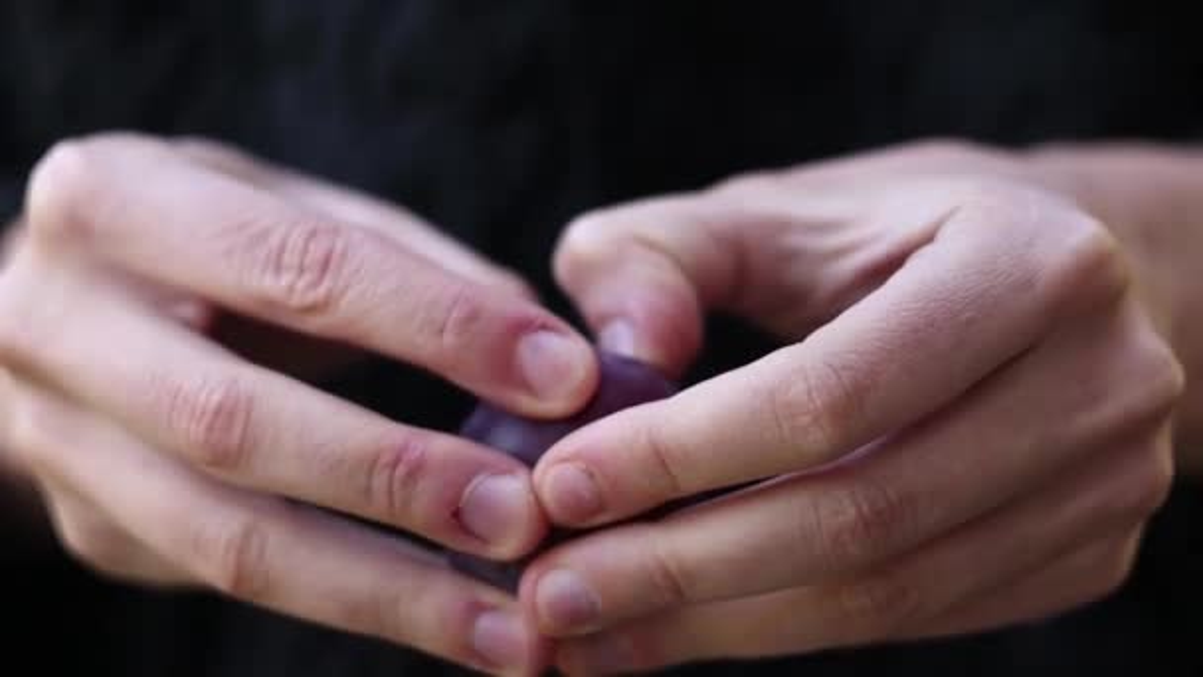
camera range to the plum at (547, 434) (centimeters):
26
